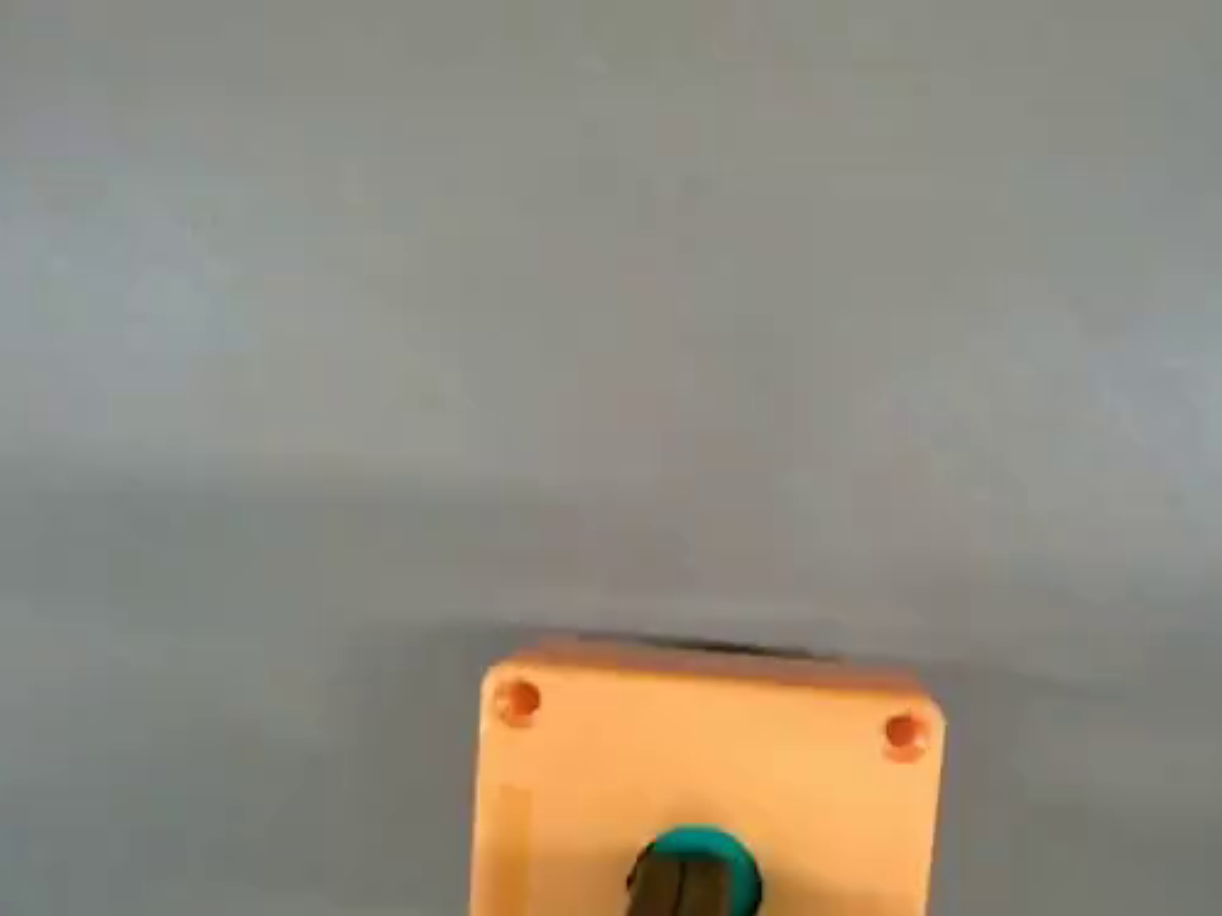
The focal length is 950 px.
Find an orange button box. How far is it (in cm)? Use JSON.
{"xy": [564, 782], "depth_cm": 16.6}
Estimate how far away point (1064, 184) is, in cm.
21.4
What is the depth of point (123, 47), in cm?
21.0
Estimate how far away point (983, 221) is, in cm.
21.5
